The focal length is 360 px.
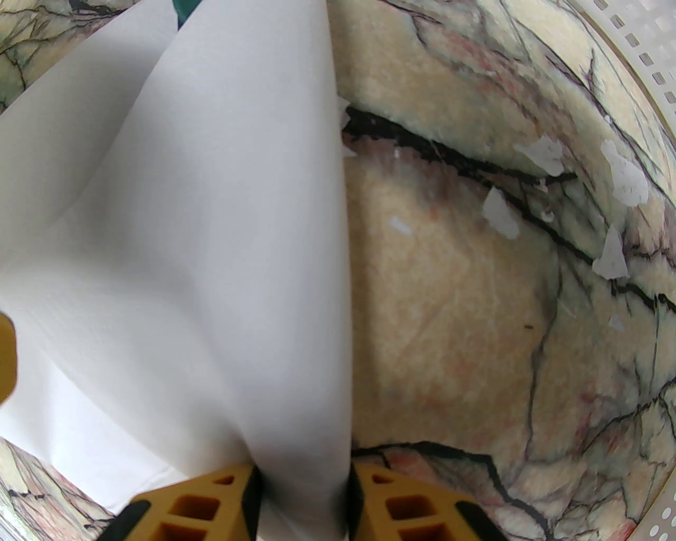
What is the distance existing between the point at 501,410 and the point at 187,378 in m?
0.093

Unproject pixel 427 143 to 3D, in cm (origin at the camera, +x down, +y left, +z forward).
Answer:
(-3.6, -3.4, 8.9)

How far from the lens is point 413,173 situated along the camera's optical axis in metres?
0.089

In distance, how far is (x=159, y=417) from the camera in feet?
0.280

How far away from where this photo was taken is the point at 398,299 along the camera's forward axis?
0.090 metres

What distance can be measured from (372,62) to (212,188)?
5.9 centimetres

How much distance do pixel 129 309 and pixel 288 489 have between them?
63mm

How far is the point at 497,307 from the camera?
0.295ft

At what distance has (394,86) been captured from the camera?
8.8cm

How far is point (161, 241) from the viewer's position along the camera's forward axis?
83mm

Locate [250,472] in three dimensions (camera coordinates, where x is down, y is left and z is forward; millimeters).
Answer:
(50, 14, 78)

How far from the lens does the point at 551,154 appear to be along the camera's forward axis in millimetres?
88

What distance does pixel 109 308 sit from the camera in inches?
3.29

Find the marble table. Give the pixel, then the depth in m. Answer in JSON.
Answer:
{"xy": [464, 317], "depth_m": 0.090}

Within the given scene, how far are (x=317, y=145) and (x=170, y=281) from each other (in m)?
0.048
